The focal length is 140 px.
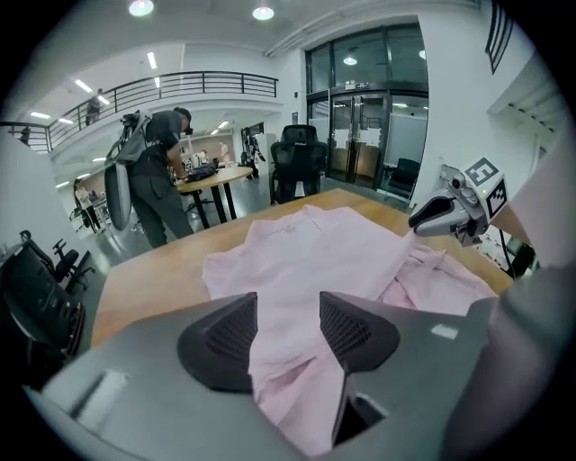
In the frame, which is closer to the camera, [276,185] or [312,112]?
[276,185]

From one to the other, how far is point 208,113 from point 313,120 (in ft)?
11.598

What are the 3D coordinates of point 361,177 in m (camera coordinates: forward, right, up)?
(3.440, 2.117, 1.420)

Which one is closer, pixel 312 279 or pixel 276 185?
pixel 312 279

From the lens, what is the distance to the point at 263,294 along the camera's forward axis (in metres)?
0.215

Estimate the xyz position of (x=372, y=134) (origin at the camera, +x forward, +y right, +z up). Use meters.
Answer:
(2.694, 2.158, 2.356)

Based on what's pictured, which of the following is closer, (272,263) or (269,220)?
(272,263)

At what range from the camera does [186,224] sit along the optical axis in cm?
98.8

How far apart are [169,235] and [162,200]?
147.9cm

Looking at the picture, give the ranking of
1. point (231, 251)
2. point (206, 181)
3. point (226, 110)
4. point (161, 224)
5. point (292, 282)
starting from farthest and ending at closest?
1. point (226, 110)
2. point (206, 181)
3. point (161, 224)
4. point (231, 251)
5. point (292, 282)

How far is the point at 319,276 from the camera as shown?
24.5 cm

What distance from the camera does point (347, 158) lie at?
3.498 meters

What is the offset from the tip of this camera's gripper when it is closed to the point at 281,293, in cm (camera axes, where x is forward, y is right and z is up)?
(10.8, -1.7, -5.8)

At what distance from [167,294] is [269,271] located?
0.704 ft

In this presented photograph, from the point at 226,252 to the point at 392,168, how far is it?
3912 mm

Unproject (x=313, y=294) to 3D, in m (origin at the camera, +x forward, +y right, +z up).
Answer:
(0.213, 0.046, -0.113)

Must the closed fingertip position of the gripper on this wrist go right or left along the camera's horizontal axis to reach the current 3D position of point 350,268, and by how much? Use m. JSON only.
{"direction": "right", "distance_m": 0.122}

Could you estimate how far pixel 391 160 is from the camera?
2.638m

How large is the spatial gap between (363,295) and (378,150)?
12.864 ft

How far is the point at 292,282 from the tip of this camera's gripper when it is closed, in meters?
0.135

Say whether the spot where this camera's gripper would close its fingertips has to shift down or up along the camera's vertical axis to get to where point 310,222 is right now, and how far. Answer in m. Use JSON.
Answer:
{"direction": "up", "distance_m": 0.069}

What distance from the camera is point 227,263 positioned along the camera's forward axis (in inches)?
10.78

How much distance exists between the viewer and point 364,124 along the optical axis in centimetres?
273.2

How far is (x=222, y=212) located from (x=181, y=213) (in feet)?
1.664

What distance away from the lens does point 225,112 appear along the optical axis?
3.660 m

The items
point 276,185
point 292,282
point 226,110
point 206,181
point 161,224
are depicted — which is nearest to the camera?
point 292,282

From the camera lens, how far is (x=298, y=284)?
23.3 cm
